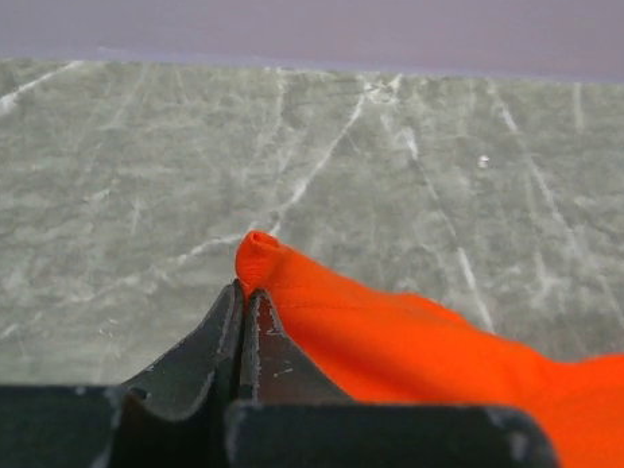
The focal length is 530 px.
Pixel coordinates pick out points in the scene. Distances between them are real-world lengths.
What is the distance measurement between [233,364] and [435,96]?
41.4 cm

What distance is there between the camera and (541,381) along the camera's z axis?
0.28 meters

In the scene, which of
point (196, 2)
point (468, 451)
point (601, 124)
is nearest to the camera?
point (468, 451)

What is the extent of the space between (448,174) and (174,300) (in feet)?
0.77

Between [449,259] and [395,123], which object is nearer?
[449,259]

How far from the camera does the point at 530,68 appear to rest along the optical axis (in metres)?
0.50

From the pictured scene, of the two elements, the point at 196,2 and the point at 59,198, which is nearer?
the point at 59,198

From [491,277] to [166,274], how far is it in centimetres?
23.2

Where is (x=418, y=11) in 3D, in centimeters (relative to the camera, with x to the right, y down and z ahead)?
(8.3, -17.4, 41.8)

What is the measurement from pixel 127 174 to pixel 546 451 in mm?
364

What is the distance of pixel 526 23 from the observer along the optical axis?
446 millimetres

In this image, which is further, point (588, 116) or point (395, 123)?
point (588, 116)

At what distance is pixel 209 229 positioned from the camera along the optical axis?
0.36m

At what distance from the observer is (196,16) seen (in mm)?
391

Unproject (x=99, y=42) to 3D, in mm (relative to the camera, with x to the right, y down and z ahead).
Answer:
(-166, -150, 399)

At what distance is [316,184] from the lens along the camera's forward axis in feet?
1.30

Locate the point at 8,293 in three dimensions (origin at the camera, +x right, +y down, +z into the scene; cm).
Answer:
(-18.7, 3.7, 30.9)

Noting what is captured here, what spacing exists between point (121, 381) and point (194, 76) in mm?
240

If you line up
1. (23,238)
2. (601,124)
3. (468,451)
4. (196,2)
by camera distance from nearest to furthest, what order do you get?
(468,451)
(23,238)
(196,2)
(601,124)

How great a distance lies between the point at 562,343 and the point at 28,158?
1.300 feet

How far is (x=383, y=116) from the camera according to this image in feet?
1.44

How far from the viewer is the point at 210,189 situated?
0.37 m

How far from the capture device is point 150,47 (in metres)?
0.41
